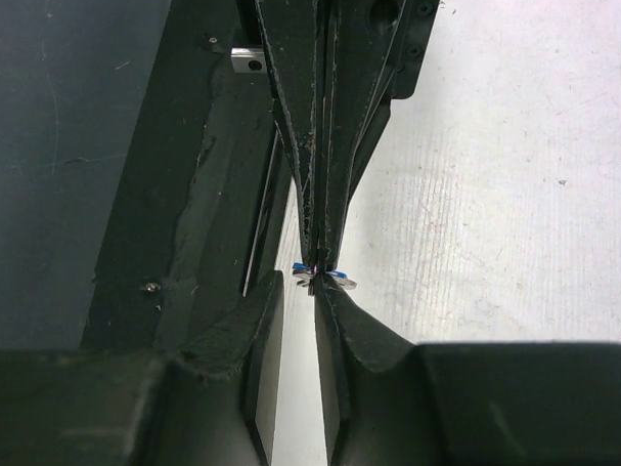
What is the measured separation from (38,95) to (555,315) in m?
0.513

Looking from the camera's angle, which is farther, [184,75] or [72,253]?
[184,75]

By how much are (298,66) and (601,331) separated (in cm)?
31.1

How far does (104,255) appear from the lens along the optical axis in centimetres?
35.2

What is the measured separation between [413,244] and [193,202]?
19.3 cm

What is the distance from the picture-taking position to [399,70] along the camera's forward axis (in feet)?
0.517

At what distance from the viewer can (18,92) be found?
40.4 centimetres

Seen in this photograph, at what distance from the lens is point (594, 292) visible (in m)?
0.306

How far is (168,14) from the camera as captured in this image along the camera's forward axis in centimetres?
40.6

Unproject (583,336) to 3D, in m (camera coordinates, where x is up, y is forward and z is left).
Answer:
(-0.077, 0.300, -0.203)

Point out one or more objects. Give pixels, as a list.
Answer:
- small blue-tagged key (303, 274)

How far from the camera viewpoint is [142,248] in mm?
350

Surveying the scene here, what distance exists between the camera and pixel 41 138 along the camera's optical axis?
388 millimetres

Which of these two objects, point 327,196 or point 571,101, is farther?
point 571,101

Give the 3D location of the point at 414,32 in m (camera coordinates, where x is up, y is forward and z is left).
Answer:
(0.072, 0.143, -0.037)

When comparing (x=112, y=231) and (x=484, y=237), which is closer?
(x=484, y=237)

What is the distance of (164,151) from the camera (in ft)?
1.215

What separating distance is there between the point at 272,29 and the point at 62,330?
33.6 centimetres
